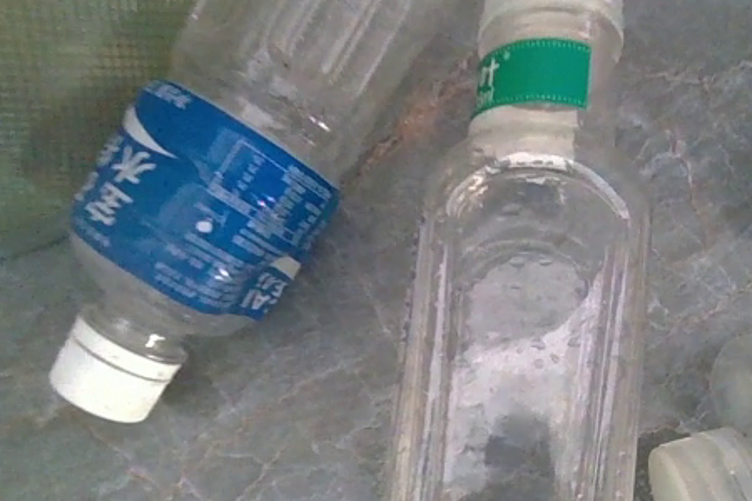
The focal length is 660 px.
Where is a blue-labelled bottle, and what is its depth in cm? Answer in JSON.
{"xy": [208, 199], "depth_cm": 16.1}
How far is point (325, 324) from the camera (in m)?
0.212
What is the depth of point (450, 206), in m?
0.155
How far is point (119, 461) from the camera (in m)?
0.212
